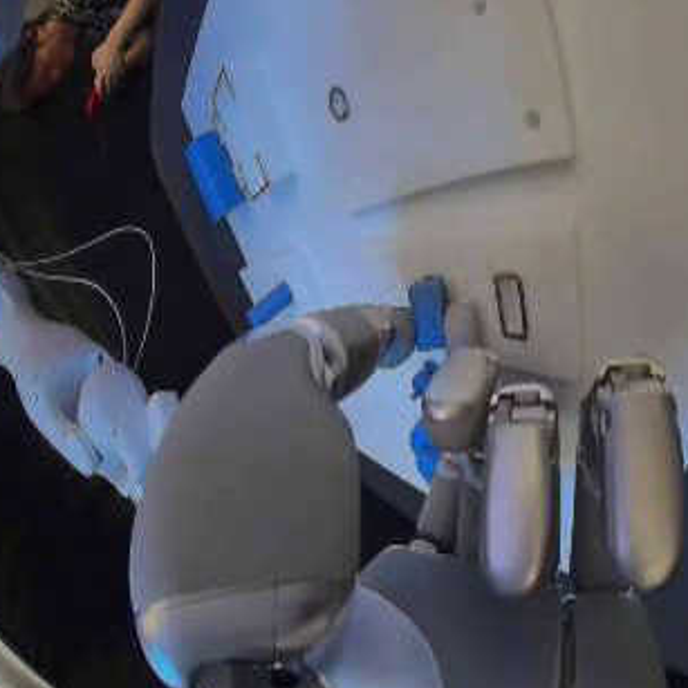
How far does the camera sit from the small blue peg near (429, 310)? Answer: Depth: 122 mm.
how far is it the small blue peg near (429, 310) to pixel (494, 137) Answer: About 61 mm, straight-line.
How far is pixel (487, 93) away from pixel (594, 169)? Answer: Roughly 37 mm in a straight line.
